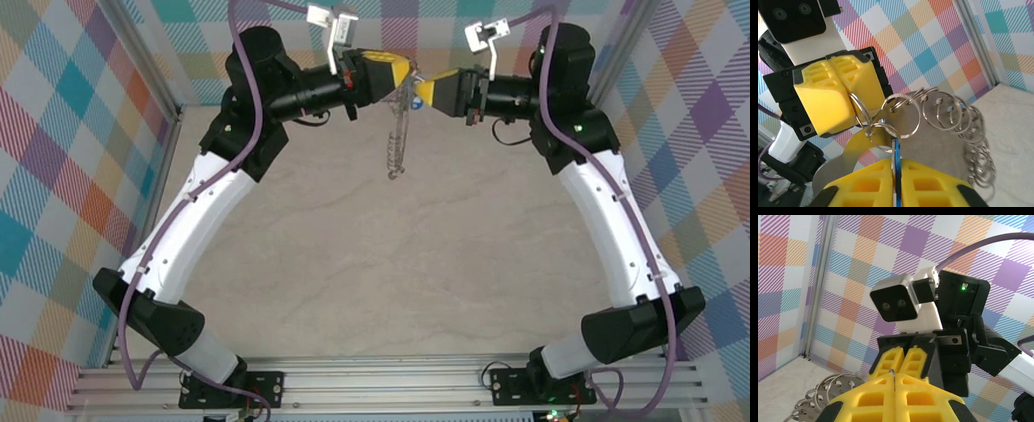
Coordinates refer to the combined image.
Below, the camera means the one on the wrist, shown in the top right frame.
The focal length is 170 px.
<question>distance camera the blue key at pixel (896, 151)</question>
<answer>3.3 inches</answer>
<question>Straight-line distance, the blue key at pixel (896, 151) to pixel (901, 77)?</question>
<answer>27.5 inches</answer>
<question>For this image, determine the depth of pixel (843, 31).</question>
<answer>25.8 inches</answer>
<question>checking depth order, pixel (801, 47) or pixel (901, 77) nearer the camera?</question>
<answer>Pixel (801, 47)</answer>
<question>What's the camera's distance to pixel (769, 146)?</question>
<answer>15.6 inches</answer>
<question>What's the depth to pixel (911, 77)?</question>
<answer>30.6 inches</answer>
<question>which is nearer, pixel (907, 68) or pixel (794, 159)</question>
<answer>Pixel (794, 159)</answer>
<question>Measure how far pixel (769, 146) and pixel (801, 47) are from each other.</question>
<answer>14.2 inches</answer>
